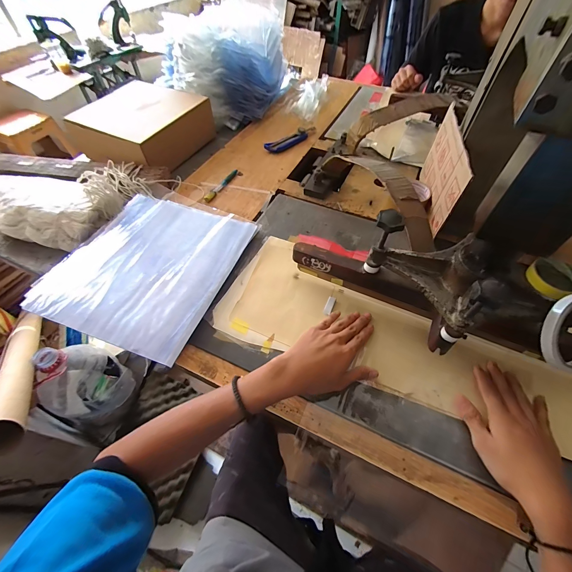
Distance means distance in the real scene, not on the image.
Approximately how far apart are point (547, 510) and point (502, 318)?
0.192 metres

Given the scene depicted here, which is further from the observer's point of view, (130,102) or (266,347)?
(130,102)

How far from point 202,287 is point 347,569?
1.692ft

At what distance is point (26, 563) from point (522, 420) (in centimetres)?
50.3

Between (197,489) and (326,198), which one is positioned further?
(197,489)

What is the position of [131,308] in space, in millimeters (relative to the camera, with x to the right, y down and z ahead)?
(-244, 36, 461)

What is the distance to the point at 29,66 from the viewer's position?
6.012 feet

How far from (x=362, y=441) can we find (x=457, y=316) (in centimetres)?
19.5

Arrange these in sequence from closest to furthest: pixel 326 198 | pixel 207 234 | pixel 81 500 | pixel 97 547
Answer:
pixel 97 547, pixel 81 500, pixel 207 234, pixel 326 198

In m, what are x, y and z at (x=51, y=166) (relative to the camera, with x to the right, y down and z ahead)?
(-0.553, -0.283, 0.690)

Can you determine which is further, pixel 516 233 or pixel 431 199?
pixel 431 199

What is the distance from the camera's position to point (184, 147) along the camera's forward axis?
743 mm

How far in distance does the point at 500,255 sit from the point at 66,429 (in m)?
1.485

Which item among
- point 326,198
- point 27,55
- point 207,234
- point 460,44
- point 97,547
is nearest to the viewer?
point 97,547

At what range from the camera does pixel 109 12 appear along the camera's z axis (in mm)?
1957

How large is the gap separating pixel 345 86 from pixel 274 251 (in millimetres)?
833

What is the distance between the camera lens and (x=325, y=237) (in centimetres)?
58.9

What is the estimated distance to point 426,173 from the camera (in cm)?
65.9

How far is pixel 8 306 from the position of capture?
1459mm

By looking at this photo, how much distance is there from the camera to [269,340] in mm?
449

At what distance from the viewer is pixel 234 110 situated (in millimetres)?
854

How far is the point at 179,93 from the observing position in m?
0.796

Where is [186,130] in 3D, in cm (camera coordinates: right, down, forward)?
(-24.6, -38.5, 72.4)
